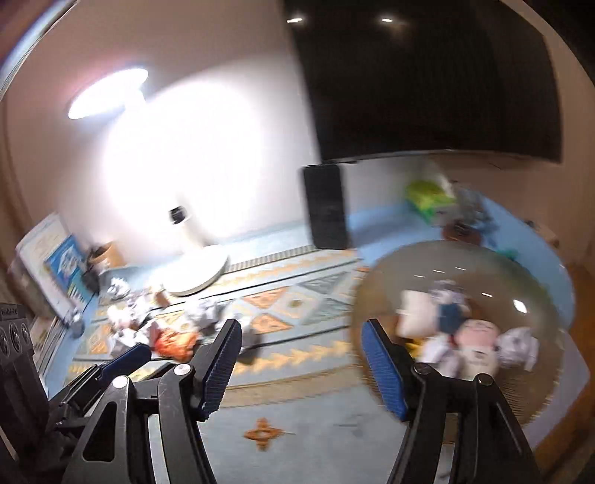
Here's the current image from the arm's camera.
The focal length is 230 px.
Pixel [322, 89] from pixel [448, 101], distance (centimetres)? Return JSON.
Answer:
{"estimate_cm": 25.0}
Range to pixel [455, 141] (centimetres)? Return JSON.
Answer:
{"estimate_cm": 33.2}
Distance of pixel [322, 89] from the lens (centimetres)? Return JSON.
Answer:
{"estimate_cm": 28.4}
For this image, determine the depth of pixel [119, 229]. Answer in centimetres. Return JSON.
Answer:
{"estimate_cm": 47.8}
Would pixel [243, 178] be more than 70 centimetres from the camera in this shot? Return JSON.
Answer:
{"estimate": false}
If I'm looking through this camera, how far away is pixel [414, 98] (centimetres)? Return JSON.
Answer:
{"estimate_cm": 28.9}
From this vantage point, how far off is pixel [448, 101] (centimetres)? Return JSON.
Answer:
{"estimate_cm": 28.4}
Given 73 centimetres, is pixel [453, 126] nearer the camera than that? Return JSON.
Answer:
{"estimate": true}
